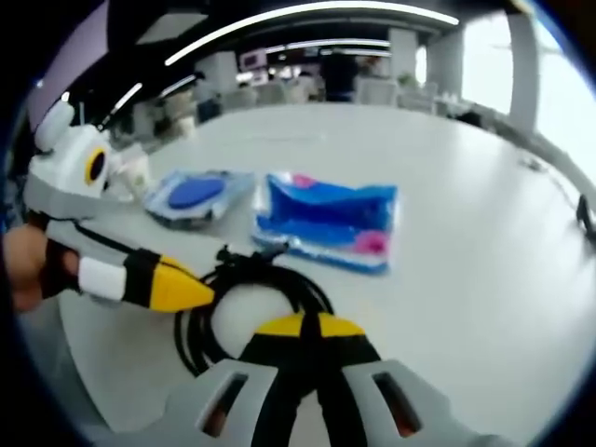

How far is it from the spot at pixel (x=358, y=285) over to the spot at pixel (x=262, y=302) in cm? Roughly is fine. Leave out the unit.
7

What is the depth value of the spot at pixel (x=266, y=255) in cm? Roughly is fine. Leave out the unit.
15

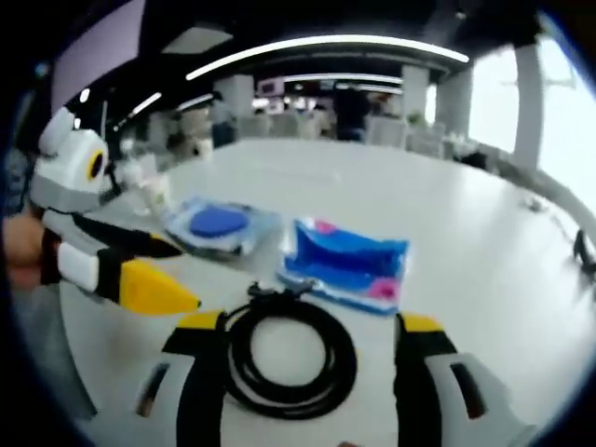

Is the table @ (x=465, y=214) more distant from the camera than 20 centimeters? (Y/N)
Y

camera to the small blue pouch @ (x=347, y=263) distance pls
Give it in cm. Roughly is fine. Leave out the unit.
20

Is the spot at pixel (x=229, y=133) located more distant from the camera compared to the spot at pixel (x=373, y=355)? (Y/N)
Y

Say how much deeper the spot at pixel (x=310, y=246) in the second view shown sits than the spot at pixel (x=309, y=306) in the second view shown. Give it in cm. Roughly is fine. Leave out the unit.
5

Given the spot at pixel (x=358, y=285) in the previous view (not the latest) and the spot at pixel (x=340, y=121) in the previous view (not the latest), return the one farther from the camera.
spot at pixel (x=340, y=121) in the previous view (not the latest)

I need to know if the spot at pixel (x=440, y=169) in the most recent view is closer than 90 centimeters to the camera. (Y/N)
Y

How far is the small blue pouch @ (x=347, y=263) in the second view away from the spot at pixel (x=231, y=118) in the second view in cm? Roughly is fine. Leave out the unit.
389

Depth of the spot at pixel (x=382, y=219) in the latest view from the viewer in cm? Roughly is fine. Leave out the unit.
30

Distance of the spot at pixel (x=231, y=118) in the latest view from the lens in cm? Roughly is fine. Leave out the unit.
313

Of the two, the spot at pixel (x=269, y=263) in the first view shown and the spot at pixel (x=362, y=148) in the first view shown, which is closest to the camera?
spot at pixel (x=269, y=263) in the first view shown

